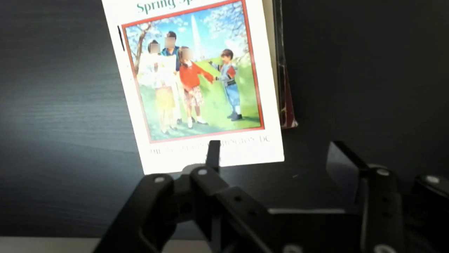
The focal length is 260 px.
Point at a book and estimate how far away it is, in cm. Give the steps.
Pixel: (191, 43)
Opposite edges: (124, 90), (272, 69)
Apparent size = sqrt((272 - 124)**2 + (90 - 69)**2) = 149 px
Actual size ~ 14.2 cm
Depth = focal length * actual size / apparent size = 260 * 14.2 / 149 = 24.8 cm
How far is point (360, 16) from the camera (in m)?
0.238
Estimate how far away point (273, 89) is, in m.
0.230
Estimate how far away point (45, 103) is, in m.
0.286
